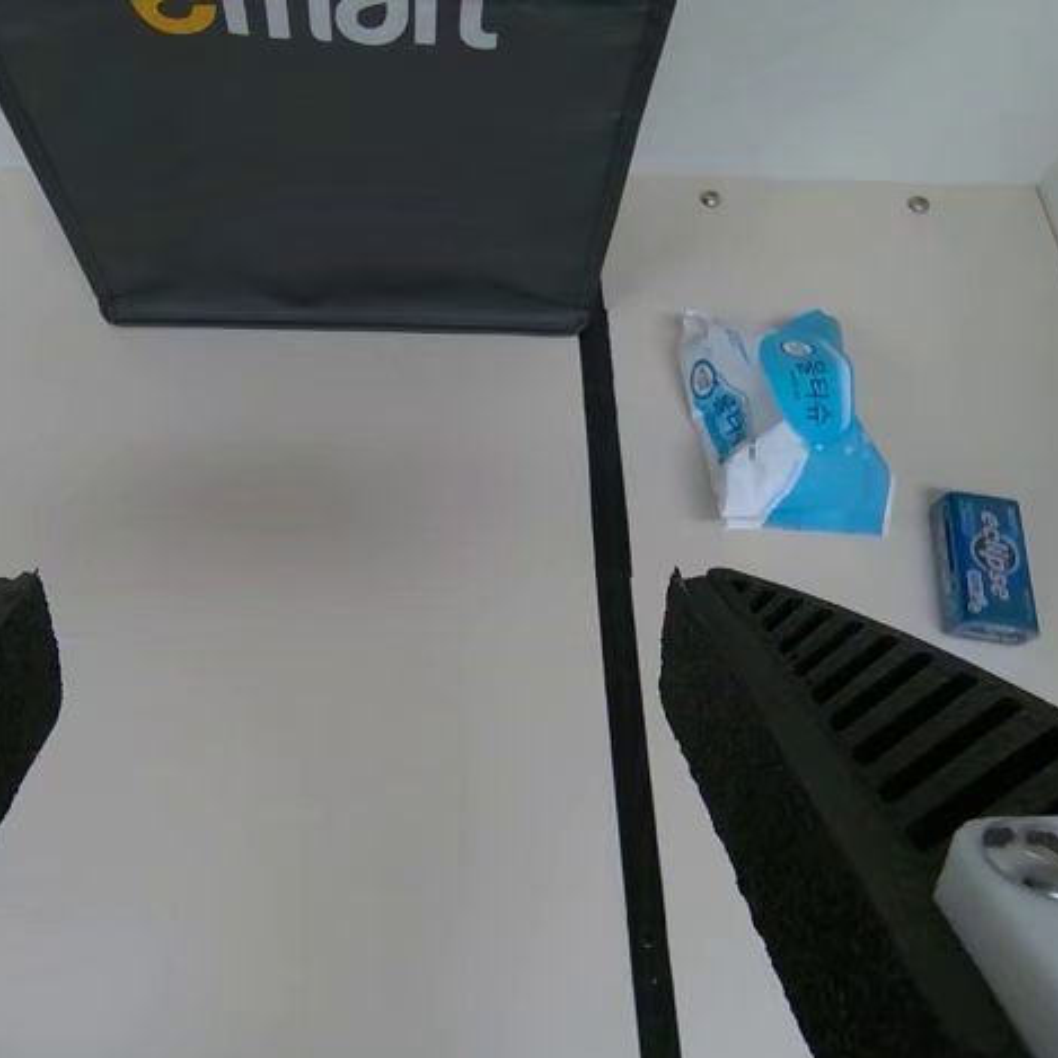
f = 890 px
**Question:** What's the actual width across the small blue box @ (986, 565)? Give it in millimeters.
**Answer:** I'd estimate 44 mm.

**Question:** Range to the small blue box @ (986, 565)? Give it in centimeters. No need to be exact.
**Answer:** Roughly 46 cm.

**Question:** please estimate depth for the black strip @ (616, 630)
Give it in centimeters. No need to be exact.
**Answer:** About 46 cm.

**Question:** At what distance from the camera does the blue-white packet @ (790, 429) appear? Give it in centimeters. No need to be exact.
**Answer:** It's about 44 cm away.

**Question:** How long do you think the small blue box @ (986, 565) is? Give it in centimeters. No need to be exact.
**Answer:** around 8 cm

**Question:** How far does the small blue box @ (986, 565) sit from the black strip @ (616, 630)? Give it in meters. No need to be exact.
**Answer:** It's about 0.20 m.

